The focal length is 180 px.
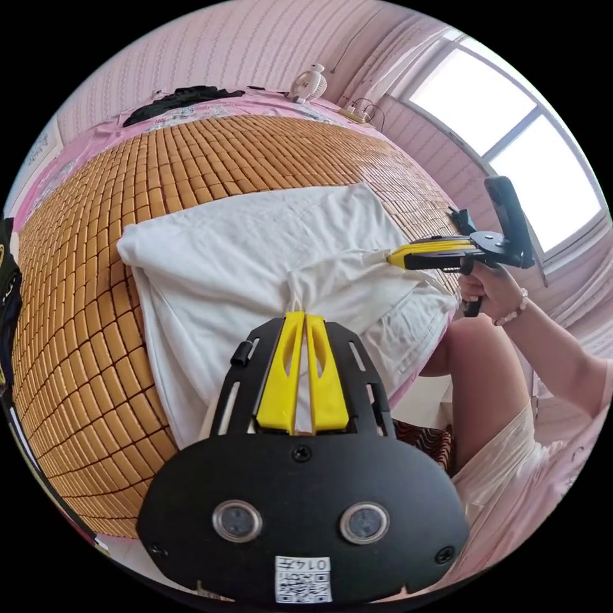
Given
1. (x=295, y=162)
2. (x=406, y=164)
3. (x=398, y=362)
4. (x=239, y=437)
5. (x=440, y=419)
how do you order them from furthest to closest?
(x=440, y=419)
(x=406, y=164)
(x=295, y=162)
(x=398, y=362)
(x=239, y=437)

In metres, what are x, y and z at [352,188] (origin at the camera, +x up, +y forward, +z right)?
(0.290, 0.355, 0.102)

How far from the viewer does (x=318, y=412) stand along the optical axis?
64mm

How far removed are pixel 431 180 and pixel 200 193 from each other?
1.331m

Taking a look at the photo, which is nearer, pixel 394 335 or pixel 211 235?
pixel 211 235

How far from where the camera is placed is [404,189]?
515 millimetres

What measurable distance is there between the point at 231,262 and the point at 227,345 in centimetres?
10.0

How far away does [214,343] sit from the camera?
0.171m

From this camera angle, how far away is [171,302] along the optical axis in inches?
6.50

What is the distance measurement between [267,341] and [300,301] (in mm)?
126

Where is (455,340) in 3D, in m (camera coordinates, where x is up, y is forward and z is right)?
(-0.067, 0.361, 0.368)

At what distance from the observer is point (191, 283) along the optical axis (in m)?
0.179

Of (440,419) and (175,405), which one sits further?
(440,419)

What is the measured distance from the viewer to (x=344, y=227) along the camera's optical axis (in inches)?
11.70

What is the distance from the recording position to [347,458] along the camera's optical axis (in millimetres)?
44

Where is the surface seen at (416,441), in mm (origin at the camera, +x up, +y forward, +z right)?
(-310, 324, 259)

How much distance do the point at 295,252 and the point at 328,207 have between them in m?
0.140

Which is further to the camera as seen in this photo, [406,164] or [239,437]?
[406,164]

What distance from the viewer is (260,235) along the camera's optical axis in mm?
231

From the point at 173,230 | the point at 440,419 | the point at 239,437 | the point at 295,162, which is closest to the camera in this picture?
the point at 239,437

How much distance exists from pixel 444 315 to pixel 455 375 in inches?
6.32

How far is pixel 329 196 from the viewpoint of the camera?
319 mm
